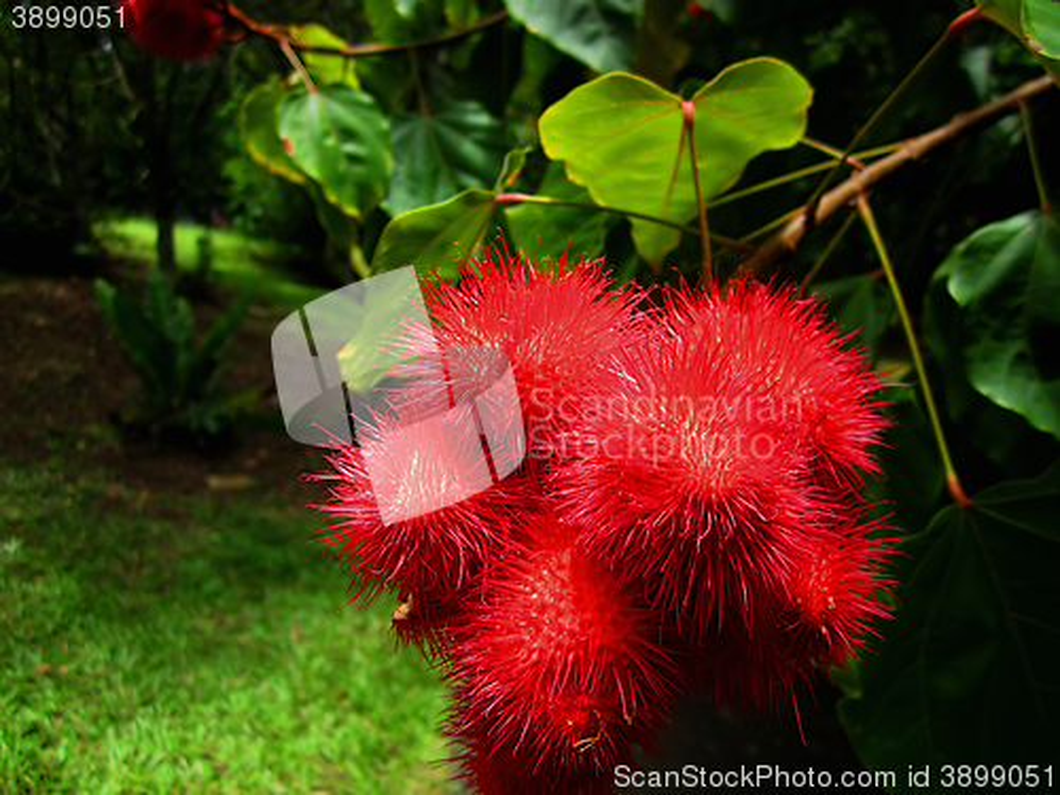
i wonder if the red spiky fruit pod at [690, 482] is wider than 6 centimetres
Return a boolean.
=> False
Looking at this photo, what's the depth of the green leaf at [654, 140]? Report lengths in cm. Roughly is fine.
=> 17 centimetres
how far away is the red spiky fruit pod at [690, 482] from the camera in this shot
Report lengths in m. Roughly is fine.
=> 0.11 metres
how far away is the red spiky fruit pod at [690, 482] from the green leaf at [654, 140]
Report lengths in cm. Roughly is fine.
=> 10 centimetres
